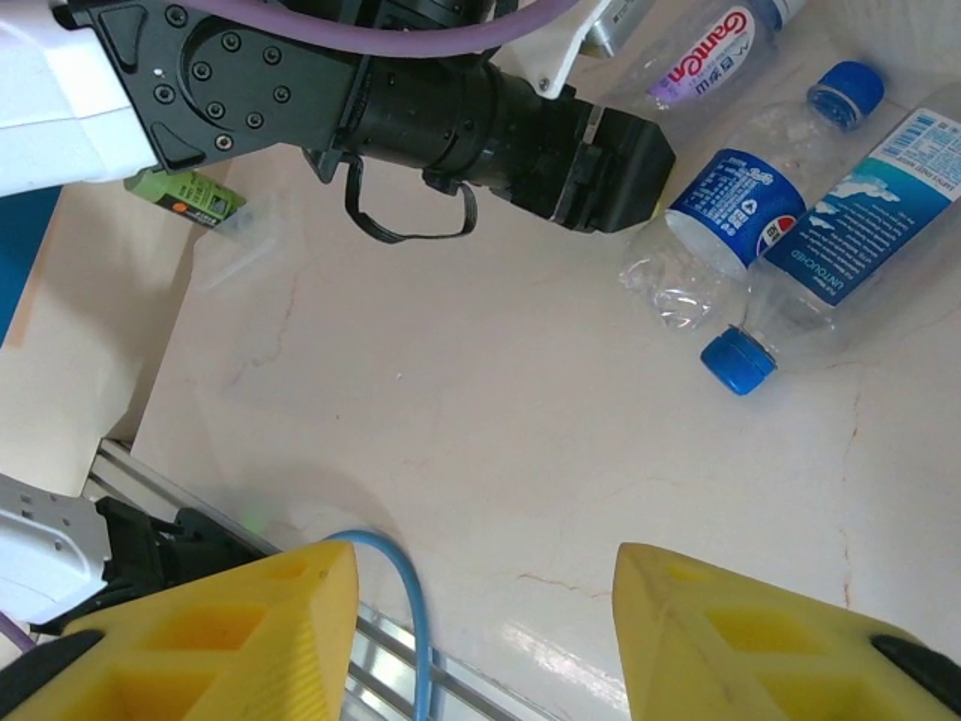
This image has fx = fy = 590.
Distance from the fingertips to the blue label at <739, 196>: 0.256 meters.
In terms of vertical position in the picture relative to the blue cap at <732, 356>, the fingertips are further down.
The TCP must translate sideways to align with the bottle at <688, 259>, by 0.107 meters right.
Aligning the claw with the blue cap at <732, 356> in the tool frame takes 0.119 meters right and 0.053 meters down.
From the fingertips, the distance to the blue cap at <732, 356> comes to 0.228 meters.
